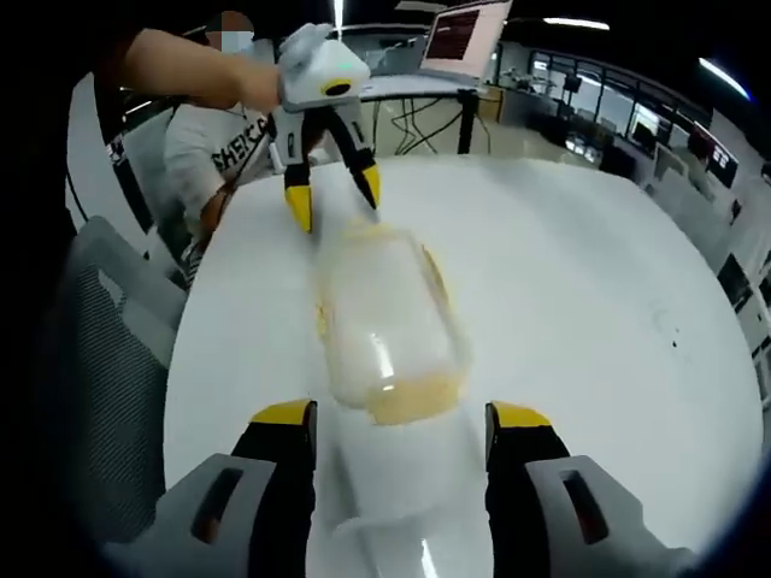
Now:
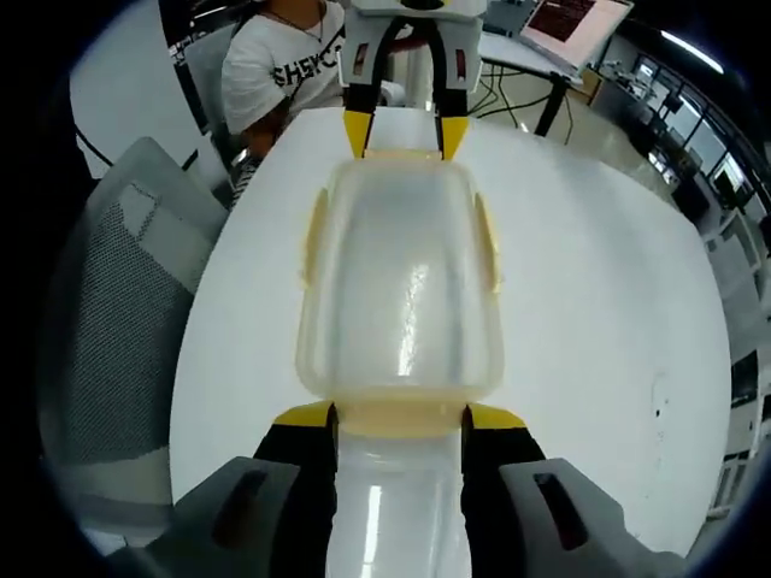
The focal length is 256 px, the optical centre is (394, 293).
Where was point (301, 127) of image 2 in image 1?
[241, 202]
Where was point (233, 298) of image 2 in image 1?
[208, 376]
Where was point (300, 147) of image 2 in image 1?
[244, 220]
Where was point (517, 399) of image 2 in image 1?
[537, 386]
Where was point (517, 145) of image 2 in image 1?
[444, 167]
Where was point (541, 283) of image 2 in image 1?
[512, 274]
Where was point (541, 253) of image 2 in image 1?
[501, 249]
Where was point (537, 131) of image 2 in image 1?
[460, 150]
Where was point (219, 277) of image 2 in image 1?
[190, 359]
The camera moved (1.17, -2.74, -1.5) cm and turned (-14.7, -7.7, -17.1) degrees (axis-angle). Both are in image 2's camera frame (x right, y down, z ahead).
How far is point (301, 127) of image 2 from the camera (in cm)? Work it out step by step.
Match in image 1: (241, 202)
Lens distortion: too large to triangulate
Estimated depth: about 34.8 cm
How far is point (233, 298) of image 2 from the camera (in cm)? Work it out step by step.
Match in image 1: (208, 376)
Lens distortion: too large to triangulate
Estimated depth: about 22.4 cm
